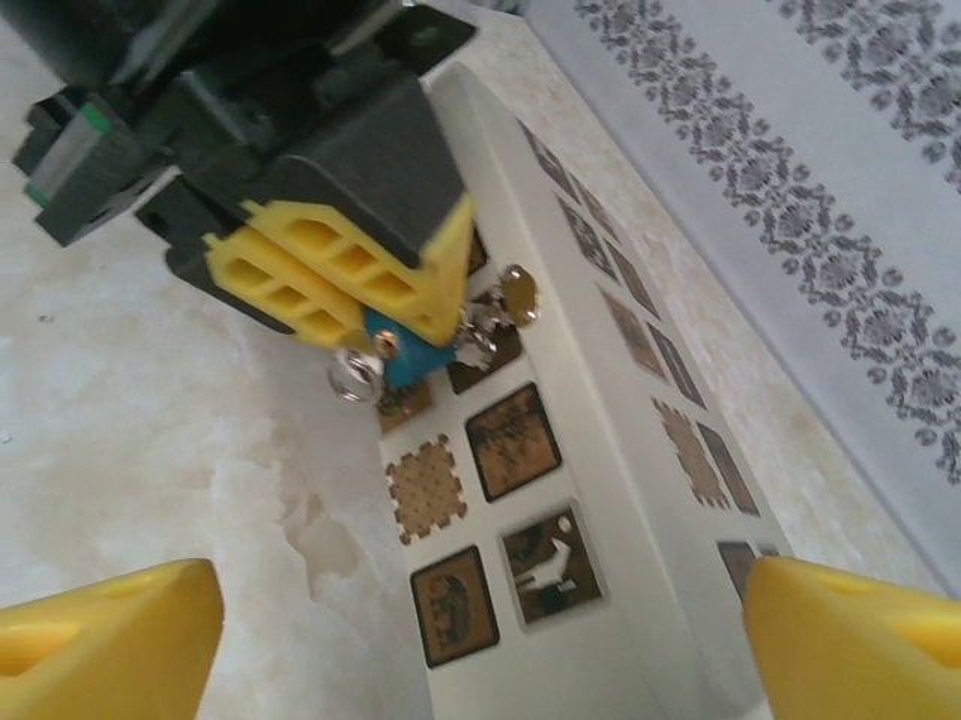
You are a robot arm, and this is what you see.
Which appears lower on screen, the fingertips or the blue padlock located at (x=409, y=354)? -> In the photo, the fingertips appear lower than the blue padlock located at (x=409, y=354).
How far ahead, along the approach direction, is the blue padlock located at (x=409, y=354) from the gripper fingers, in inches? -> 3.0 inches or so.
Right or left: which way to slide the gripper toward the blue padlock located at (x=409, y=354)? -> Going by the photo, left.
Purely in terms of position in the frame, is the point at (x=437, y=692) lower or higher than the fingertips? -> In the frame, the point at (x=437, y=692) appears lower than the fingertips.
